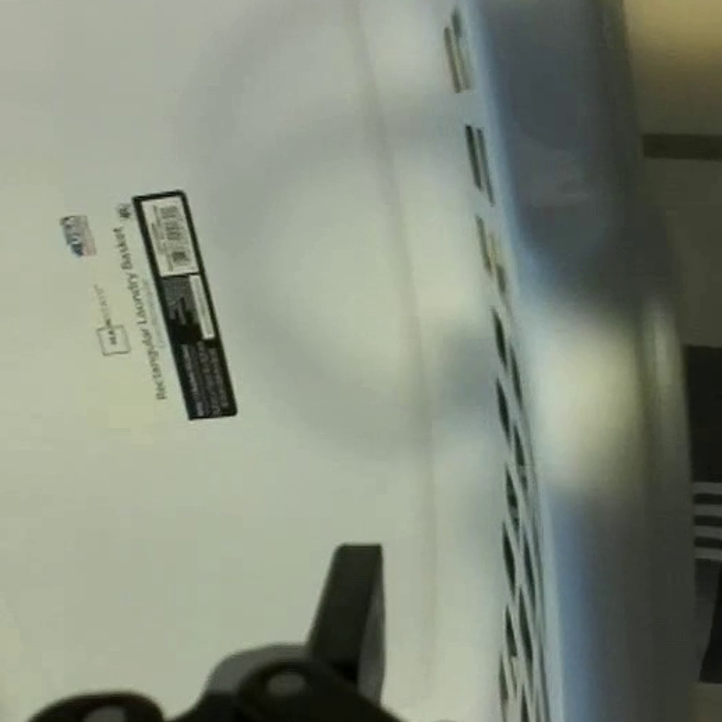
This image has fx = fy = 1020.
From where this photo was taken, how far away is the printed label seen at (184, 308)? 44.0 cm.
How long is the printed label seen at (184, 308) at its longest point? 8.4 cm.
